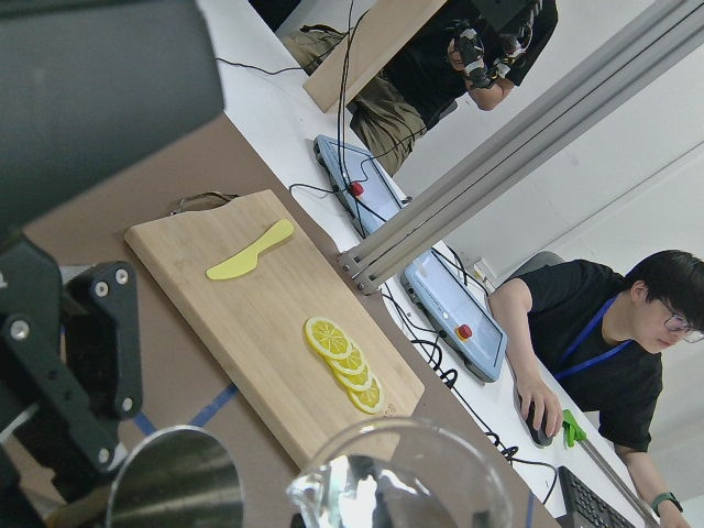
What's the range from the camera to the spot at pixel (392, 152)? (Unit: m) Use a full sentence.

Relative to the camera, the spot at pixel (392, 152) sits at a depth of 1.549 m.

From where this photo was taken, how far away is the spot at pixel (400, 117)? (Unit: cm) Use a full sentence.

The depth of the spot at pixel (400, 117) is 158.4 cm.

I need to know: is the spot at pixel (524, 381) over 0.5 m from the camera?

Yes.

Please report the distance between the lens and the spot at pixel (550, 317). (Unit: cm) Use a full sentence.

The distance from the camera to the spot at pixel (550, 317) is 142.5 cm.

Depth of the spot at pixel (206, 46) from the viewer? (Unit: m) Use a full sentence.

The estimated depth of the spot at pixel (206, 46) from the camera is 0.108 m.

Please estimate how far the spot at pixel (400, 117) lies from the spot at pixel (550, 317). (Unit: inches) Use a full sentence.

Taking depth into account, the spot at pixel (400, 117) and the spot at pixel (550, 317) are 29.4 in apart.

